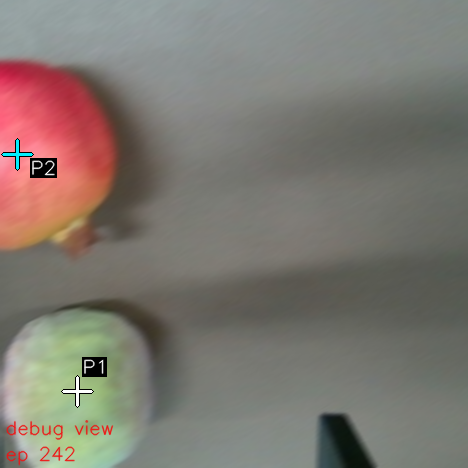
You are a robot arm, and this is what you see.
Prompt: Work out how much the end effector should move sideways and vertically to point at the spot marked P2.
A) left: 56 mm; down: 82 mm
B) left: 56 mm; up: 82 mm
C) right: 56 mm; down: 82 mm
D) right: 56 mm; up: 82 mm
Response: B

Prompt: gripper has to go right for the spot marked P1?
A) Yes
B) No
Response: B

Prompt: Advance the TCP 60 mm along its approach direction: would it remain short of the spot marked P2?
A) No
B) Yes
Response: A

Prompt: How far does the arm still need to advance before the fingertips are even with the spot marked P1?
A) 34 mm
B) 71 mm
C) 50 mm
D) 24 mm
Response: B

